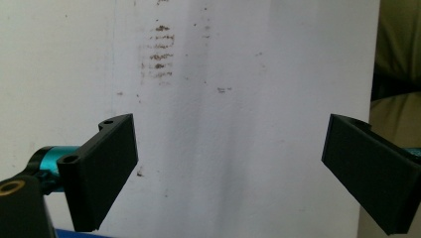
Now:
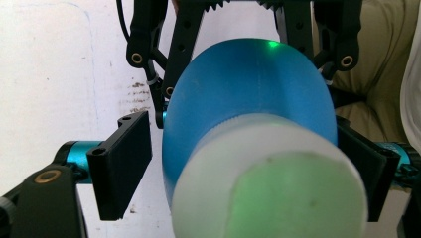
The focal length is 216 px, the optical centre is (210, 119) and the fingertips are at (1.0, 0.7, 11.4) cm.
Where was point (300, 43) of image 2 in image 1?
out of view
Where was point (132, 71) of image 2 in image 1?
[157, 13]
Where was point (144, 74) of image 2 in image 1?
[171, 17]
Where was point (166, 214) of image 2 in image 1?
[177, 183]
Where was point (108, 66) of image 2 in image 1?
[132, 5]
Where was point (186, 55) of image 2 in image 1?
out of view
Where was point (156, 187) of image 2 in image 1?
[169, 150]
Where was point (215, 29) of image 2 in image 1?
out of view
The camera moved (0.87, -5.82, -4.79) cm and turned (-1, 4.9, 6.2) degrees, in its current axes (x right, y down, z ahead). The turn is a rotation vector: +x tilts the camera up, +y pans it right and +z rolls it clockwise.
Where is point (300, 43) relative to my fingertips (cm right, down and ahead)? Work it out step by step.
In image 1: out of view, so can't triangulate
Depth by eye ≈ 12.0 cm
Right of the camera = (x - centre x) * depth / focal length = (300 - 210) * 12.0 / 216 = 5.0 cm
Down from the camera = (y - centre y) * depth / focal length = (43 - 119) * 12.0 / 216 = -4.2 cm
From the fingertips = (right, down, depth) - fingertips = (5.0, -4.2, 12.0) - (1.0, 0.7, 11.4) = (4.0, -4.9, 0.6) cm
Between the fingers? no
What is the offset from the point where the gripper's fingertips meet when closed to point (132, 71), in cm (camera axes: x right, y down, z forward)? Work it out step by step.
In image 1: (157, 13)
Lens distortion: small
With the camera's turn undone = (157, 13) rotated by (1, -4.9, -6.2) degrees = (125, 13)
Shift in y = 13 - 71 = -58 px
Pixels from centre = 13 - 119 = -106 px
Depth = (focal length * move down - pixels from centre * move ahead) / shift = (216 * (-5.82) - (-106) * (-4.79)) / (-58) = (-1257.12 - 507.74) / (-58) = -1764.86 / (-58) = 30.4 cm
Right of the camera = (x - centre x) * depth / focal length = (132 - 210) * 30.4 / 216 = -11.0 cm
Down from the camera = (y - centre y) * depth / focal length = (71 - 119) * 30.4 / 216 = -6.8 cm
From the fingertips = (right, down, depth) - fingertips = (-11.0, -6.8, 30.4) - (1.0, 0.7, 11.4) = (-12.0, -7.5, 19.0) cm
Between the fingers? no
